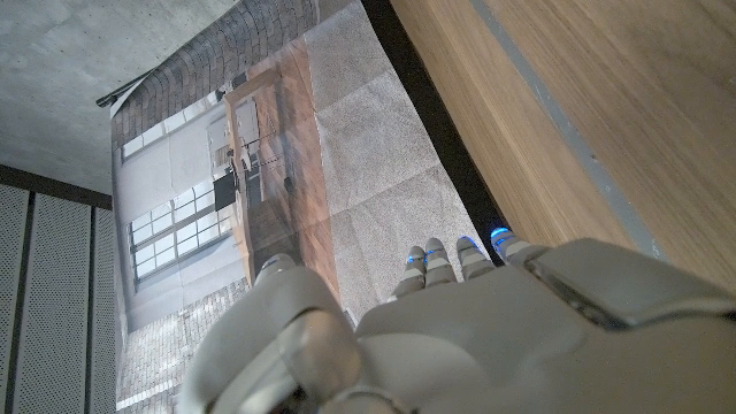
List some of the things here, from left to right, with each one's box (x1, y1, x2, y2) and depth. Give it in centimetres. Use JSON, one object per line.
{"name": "grey perforated panel", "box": [90, 208, 116, 413], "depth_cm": 106.5}
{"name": "wooden panel", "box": [392, 0, 632, 248], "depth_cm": 30.7}

